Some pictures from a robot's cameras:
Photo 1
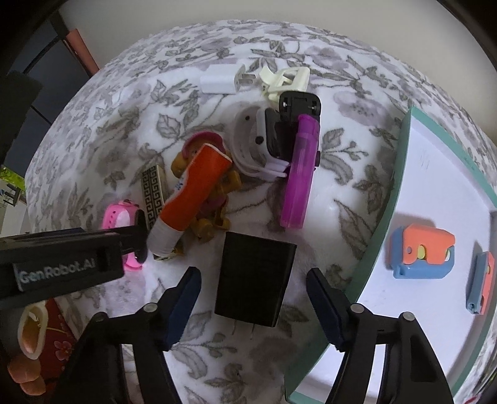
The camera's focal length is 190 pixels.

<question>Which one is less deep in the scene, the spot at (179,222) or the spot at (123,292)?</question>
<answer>spot at (179,222)</answer>
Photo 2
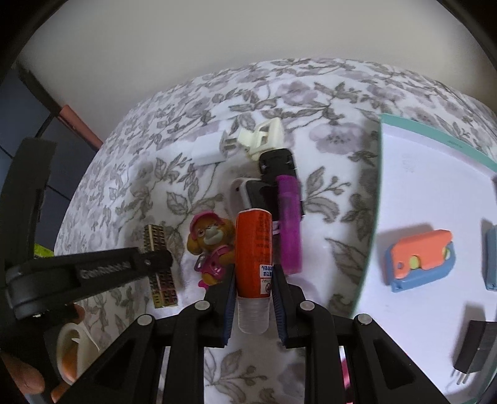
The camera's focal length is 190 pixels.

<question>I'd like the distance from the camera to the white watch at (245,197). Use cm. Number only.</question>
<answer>14.6</answer>
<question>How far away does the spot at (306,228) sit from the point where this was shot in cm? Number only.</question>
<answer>16.8</answer>
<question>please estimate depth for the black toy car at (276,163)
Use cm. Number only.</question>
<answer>16.8</answer>
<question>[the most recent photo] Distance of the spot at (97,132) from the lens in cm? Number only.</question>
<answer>97.8</answer>
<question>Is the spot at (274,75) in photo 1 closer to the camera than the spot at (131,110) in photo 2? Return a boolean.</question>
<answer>true</answer>
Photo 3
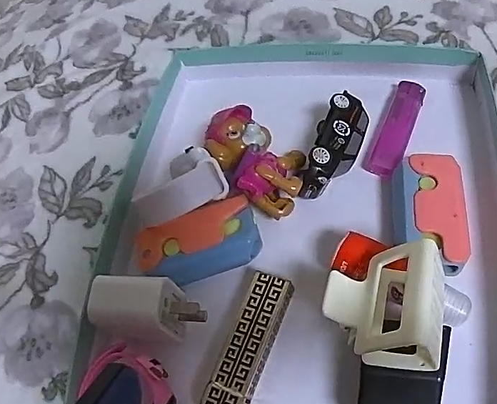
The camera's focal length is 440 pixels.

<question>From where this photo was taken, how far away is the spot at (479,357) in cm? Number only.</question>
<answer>19.2</answer>
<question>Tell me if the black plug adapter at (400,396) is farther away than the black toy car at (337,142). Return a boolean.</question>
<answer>false</answer>
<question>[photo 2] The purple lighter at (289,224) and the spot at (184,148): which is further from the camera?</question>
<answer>spot at (184,148)</answer>
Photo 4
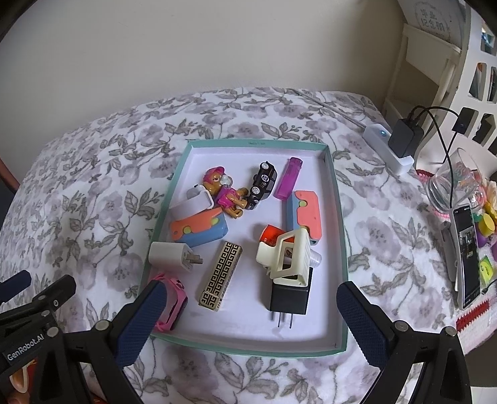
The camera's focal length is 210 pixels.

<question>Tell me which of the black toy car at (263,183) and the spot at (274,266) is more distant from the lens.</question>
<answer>black toy car at (263,183)</answer>
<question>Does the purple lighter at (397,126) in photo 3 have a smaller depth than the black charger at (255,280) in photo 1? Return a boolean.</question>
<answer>false</answer>
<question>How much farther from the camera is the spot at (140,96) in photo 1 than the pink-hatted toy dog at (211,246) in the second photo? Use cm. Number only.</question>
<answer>4.6</answer>
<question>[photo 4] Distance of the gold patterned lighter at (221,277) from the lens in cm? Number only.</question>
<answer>21.1</answer>
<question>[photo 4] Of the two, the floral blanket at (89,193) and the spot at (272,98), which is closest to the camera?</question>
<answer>floral blanket at (89,193)</answer>
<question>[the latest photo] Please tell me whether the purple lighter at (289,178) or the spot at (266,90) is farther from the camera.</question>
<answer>spot at (266,90)</answer>
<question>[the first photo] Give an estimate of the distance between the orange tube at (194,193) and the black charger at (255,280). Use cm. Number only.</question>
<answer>5.8</answer>
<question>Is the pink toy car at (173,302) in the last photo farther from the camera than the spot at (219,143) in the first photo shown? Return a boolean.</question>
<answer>true</answer>
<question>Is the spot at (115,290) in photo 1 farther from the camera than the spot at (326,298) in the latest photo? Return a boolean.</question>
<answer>false</answer>
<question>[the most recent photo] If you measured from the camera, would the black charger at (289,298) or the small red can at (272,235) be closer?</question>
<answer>black charger</answer>
